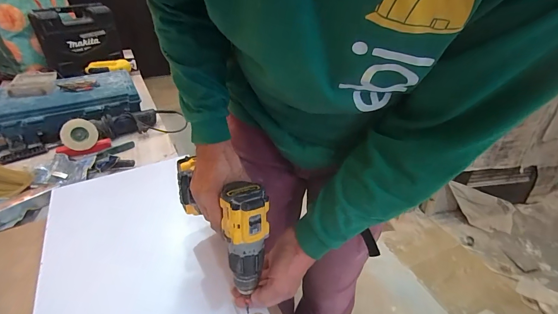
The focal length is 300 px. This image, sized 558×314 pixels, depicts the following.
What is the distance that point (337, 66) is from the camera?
26.6cm

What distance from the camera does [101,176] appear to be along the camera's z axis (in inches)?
33.04

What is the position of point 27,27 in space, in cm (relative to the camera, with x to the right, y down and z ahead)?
(-123.6, -63.6, 146.5)

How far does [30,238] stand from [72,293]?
0.227 metres

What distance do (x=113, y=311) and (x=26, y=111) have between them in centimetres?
83.9

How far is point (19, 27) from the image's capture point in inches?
54.66

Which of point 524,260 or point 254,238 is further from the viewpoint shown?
point 524,260

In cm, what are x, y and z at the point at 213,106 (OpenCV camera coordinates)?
(-9.7, -7.5, 44.0)

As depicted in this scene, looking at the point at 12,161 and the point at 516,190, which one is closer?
the point at 12,161

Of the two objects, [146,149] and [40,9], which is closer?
[146,149]

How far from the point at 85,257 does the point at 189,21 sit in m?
0.544

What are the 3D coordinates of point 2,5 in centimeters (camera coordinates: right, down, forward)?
(-125.7, -68.7, 135.5)

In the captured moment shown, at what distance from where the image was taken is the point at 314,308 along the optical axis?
0.650 meters

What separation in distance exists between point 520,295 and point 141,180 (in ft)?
4.802

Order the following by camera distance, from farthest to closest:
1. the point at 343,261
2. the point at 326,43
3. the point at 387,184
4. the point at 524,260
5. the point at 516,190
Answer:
the point at 516,190 → the point at 524,260 → the point at 343,261 → the point at 387,184 → the point at 326,43

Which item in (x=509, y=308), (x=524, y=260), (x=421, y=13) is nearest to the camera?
(x=421, y=13)

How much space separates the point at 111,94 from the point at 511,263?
71.00 inches

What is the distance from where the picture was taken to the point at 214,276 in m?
0.547

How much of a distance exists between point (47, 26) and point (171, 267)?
4.679 feet

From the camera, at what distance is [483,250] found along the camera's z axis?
1374 mm

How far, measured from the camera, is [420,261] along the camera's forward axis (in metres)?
1.311

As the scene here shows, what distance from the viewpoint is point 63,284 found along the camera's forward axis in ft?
1.812

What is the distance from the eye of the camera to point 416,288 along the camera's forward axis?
1192 millimetres
